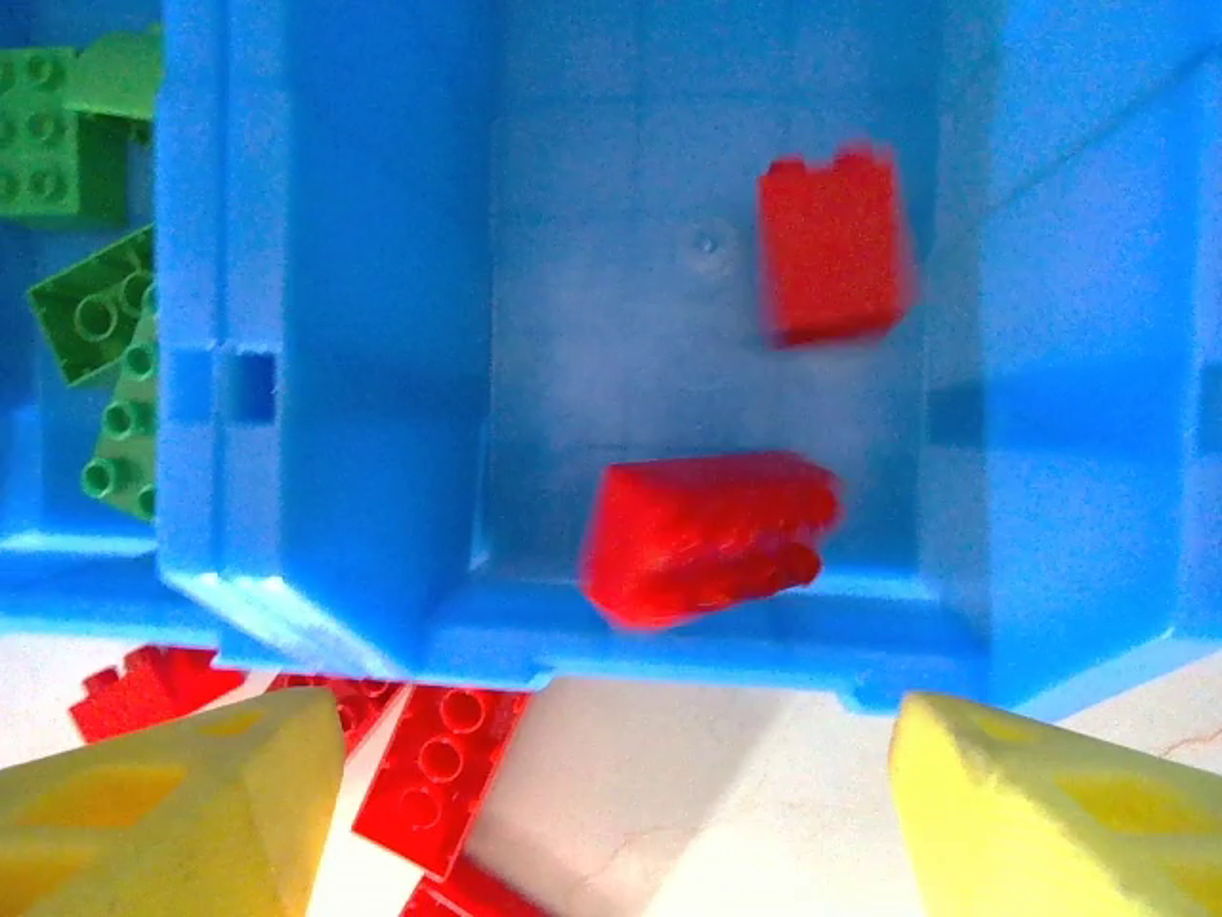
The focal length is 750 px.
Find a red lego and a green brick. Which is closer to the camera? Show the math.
Red lego: at (833, 239), depth ≈ 18.7 cm
Green brick: at (62, 157), depth ≈ 21.5 cm
Depths: 18.7 < 21.5
Closer: red lego
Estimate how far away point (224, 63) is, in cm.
11.6
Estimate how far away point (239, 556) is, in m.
0.118
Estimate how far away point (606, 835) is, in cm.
23.0
